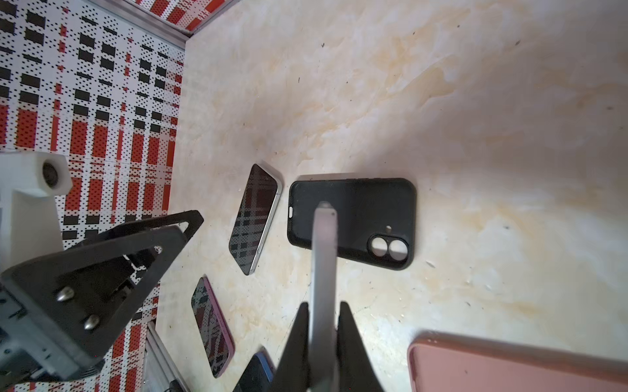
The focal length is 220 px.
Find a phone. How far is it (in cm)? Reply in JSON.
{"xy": [262, 189], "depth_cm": 30.6}
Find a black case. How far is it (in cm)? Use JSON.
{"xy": [374, 203], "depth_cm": 20.3}
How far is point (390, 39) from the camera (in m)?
0.212
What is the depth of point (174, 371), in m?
0.487
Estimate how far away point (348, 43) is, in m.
0.242
